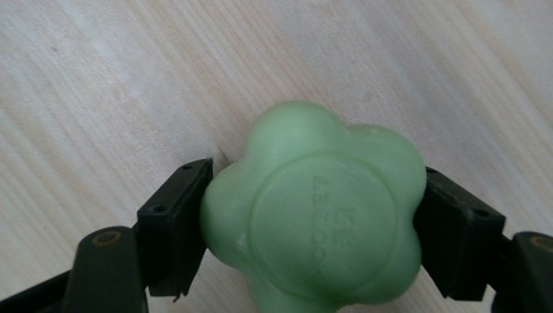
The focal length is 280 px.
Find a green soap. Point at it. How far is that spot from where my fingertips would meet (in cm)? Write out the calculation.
Where the fingertips would meet: pixel (298, 172), depth ≈ 11.2 cm
Green soap: pixel (309, 205), depth ≈ 6.9 cm
Ahead = object depth - fingertip depth = 6.9 - 11.2 = -4.3 cm
Right of the fingertips ≈ -0.1 cm
Down from the fingertips ≈ 0.5 cm
Straight-line distance = √(ahead² + right² + down²) = √((-4.3)² + (-0.1)² + 0.5²) = 4.3 cm
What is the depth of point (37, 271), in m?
0.109
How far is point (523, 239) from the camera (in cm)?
6.2
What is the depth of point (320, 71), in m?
0.103
